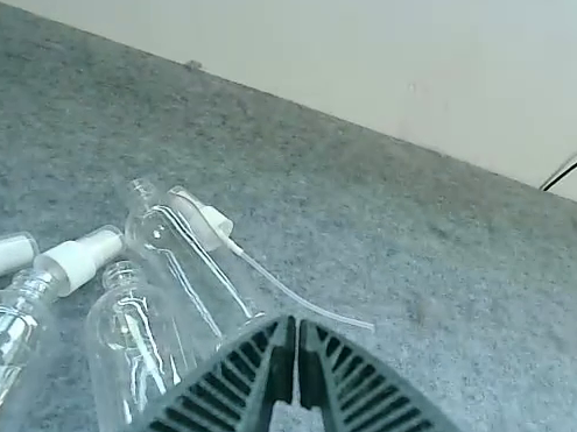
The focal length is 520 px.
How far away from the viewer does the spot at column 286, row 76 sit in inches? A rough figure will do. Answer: 18 inches
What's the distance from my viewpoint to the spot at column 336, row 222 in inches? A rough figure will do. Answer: 15 inches
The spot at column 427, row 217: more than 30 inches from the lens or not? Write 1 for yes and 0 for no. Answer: 0
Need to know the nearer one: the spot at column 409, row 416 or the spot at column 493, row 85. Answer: the spot at column 409, row 416
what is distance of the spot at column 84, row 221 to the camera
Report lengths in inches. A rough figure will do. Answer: 12 inches
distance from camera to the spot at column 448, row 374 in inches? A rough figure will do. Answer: 12 inches
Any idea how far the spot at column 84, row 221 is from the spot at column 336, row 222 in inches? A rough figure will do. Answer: 7 inches
